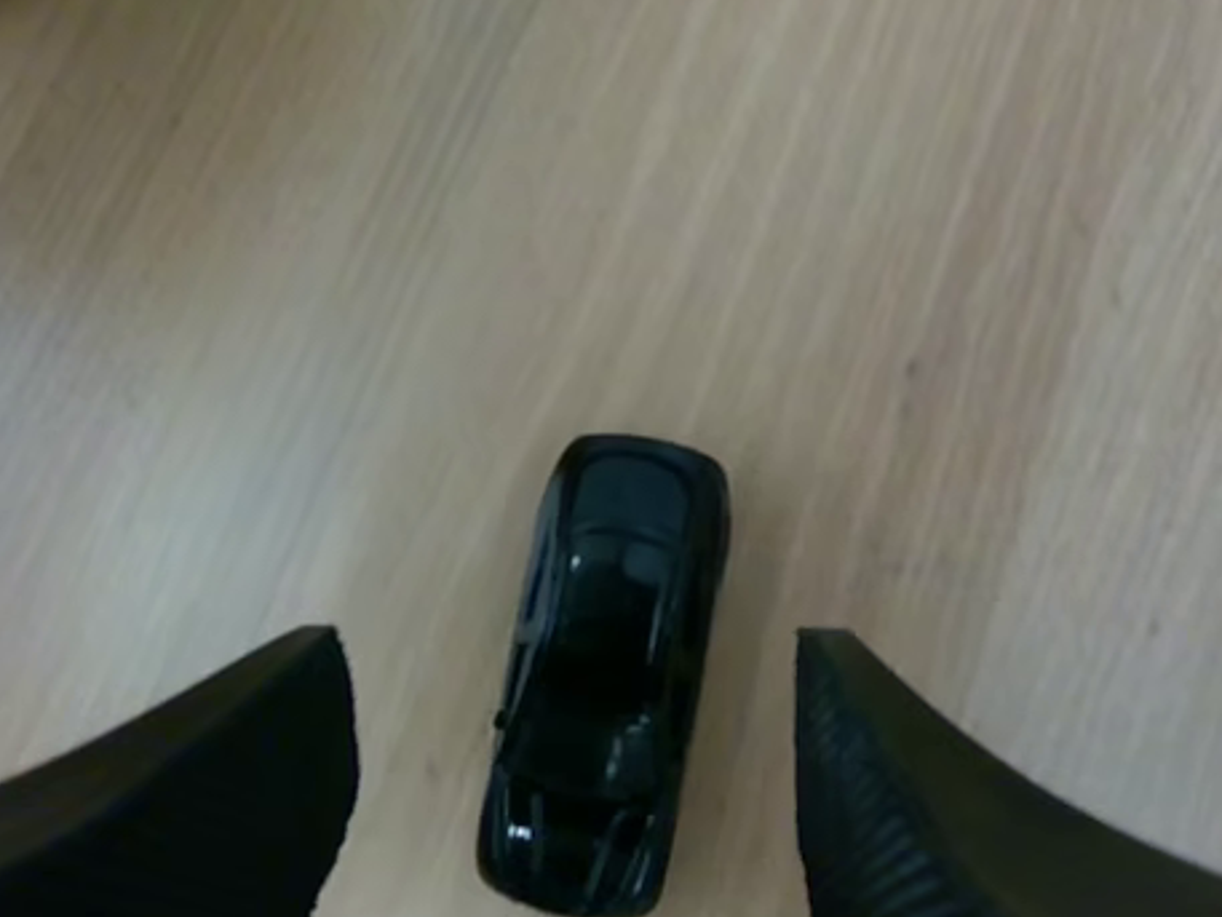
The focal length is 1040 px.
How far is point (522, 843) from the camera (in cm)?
14.0
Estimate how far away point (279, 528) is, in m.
0.167
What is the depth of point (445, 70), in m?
0.181
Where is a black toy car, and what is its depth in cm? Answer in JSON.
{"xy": [602, 675], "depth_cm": 14.1}
